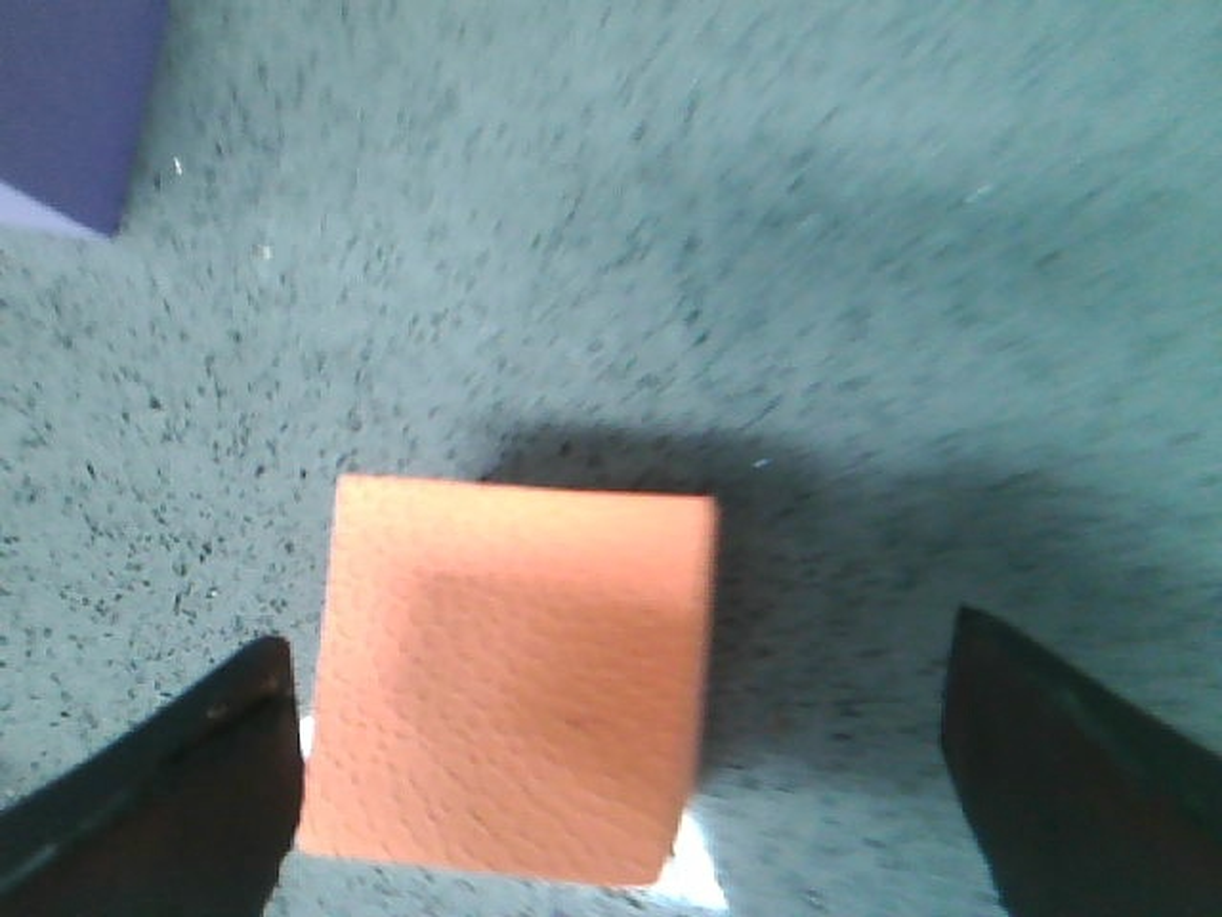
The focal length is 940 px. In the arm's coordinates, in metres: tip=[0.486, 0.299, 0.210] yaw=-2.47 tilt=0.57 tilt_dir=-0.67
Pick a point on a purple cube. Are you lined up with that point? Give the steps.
Purple cube: at (67, 107)
Spot straight below the gripper: (652, 682)
Gap right in the picture: about -0.123 m
Gap up in the picture: about 0.118 m
Picture right, in the arm's axes = (cos(yaw), sin(yaw)) = (cos(-2.47), sin(-2.47)) = (-0.783, -0.622)
Picture up, in the arm's axes = (-sin(yaw), cos(yaw)) = (0.622, -0.783)
Move = gap right * picture right + gap up * picture up = -0.123 * (-0.783, -0.622) + 0.118 * (0.622, -0.783) = (0.170, -0.016) m
Goal = tip + move = (0.486, 0.299) + (0.170, -0.016) = (0.656, 0.283) m
Length of the move = sqrt(0.170^2 + (-0.016)^2) = 0.171 m
Lined up (within 0.02 m)? 0.171 >= 0.02, so no
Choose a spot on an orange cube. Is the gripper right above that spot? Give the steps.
Orange cube: at (506, 677)
Spot straight below the gripper: (652, 682)
Gap right in the picture: about -0.022 m
Gap up in the picture: about 0.001 m
Picture right, in the arm's axes = (cos(yaw), sin(yaw)) = (cos(-2.47), sin(-2.47)) = (-0.783, -0.622)
Picture up, in the arm's axes = (-sin(yaw), cos(yaw)) = (0.622, -0.783)
Move = gap right * picture right + gap up * picture up = -0.022 * (-0.783, -0.622) + 0.001 * (0.622, -0.783) = (0.018, 0.013) m
Goal = tip + move = (0.486, 0.299) + (0.018, 0.013) = (0.504, 0.312) m
Length of the move = sqrt(0.018^2 + 0.013^2) = 0.022 m
Lined up (within 0.02 m)? 0.022 >= 0.02, so no
